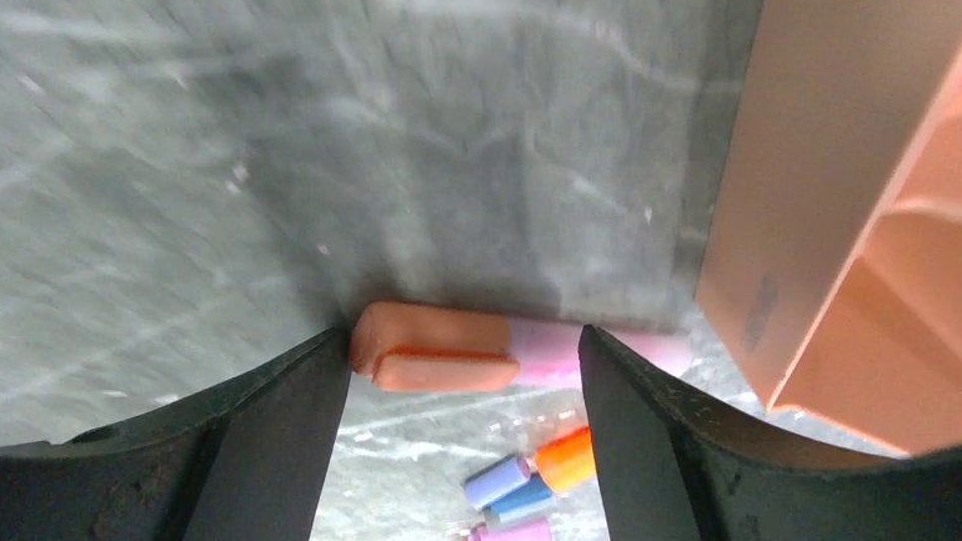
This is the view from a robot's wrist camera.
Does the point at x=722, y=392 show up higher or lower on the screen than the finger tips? The point at x=722, y=392 is lower in the camera image.
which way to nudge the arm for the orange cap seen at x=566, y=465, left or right right
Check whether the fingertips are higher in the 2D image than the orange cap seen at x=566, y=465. Yes.
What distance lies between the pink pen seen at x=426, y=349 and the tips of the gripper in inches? The gap is 0.5 in.
